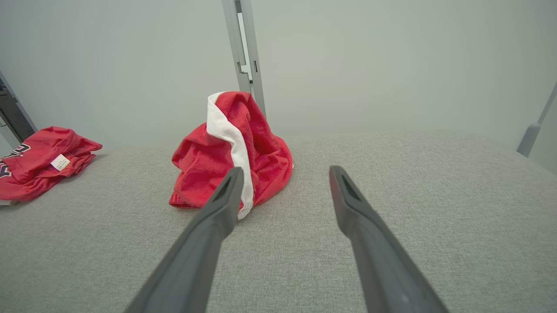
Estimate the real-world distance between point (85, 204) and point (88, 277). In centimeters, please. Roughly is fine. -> Straight line: 16 centimeters.
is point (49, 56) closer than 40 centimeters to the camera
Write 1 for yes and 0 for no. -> 0
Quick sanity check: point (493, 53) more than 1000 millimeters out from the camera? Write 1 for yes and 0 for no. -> 0
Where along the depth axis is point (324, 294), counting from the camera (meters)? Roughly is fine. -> It's about 0.19 meters away.
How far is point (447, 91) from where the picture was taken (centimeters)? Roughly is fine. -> It's roughly 67 centimeters from the lens.
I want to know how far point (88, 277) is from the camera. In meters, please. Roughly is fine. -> Maybe 0.23 meters.
